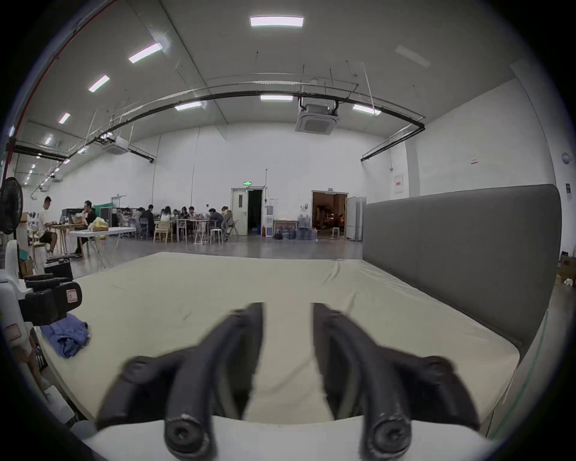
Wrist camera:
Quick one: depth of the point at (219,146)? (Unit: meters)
That's 6.90 m.

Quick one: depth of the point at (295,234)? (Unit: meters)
That's 7.30 m.

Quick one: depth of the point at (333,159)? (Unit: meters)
That's 7.13 m.

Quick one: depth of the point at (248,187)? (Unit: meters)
That's 7.26 m.

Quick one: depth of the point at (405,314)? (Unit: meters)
That's 0.52 m.

